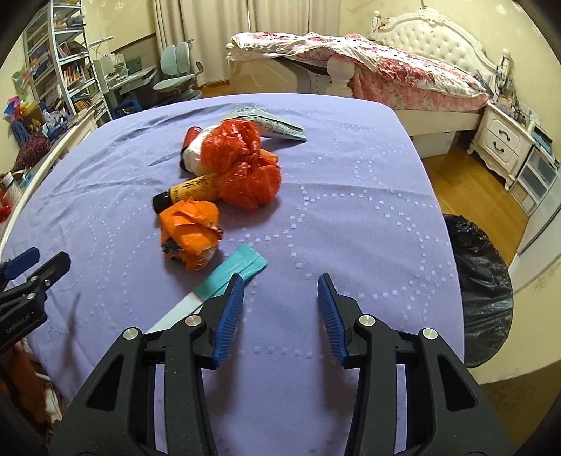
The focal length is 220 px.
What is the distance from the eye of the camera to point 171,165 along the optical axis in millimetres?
224

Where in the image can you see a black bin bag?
[480,280]

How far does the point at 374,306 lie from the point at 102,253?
0.754ft

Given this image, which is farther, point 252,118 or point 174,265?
point 252,118

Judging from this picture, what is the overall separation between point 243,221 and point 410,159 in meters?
0.192

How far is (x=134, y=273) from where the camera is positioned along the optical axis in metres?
0.140

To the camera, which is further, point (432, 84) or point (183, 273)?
point (432, 84)

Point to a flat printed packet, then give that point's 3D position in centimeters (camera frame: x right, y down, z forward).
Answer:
(273, 126), at (-0.8, -10.6, 21.3)

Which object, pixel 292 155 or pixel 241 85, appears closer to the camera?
pixel 292 155

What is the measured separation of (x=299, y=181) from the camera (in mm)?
190

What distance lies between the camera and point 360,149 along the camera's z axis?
21.7 cm

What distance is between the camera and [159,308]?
124 millimetres

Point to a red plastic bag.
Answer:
(245, 165)

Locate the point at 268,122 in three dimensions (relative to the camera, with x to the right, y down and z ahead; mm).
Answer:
(-14, -109, 209)

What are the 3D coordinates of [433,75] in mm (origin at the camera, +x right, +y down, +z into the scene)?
(749, -747, 666)

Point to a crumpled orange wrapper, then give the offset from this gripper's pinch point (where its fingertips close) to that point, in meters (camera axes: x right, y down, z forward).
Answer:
(189,235), offset (-0.054, -0.031, -0.013)

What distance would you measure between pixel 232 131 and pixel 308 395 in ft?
0.585

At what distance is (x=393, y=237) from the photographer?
0.146 meters

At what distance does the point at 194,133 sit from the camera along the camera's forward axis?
0.227 metres

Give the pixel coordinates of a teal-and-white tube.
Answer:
(228, 277)

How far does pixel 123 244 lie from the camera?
0.158 m

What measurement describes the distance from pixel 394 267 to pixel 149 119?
0.471 m

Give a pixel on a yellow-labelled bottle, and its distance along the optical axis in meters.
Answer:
[186, 193], 0.163 meters
